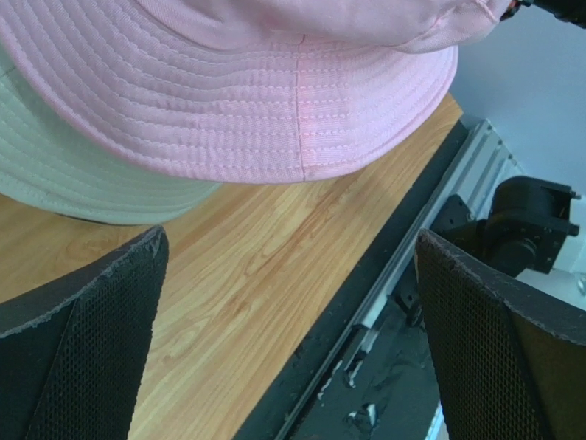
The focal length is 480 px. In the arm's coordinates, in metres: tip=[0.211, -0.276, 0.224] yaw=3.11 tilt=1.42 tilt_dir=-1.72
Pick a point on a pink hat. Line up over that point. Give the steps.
Pink hat: pixel (234, 36)
Going straight down, the gripper lands at: (86, 340)
Error right in the image ≈ -0.024 m (as if seen from straight overhead; perspective puts the point's pixel right of the landing spot)
Error up in the image ≈ 0.073 m
Image right, in the arm's axes = (cos(yaw), sin(yaw)) = (cos(3.11), sin(3.11)) = (-1.000, 0.032)
Image up, in the arm's axes = (-sin(yaw), cos(yaw)) = (-0.032, -1.000)
Move = error right · image right + error up · image up = -0.024 · (-1.000, 0.032) + 0.073 · (-0.032, -1.000) = (0.022, -0.074) m
New position = tip + move = (0.211, -0.276) + (0.022, -0.074) = (0.233, -0.350) m
Length of the move = √(0.022² + (-0.074)²) = 0.077 m
Lined up to begin with (within 0.02 m)? 0.077 ≥ 0.02, so no
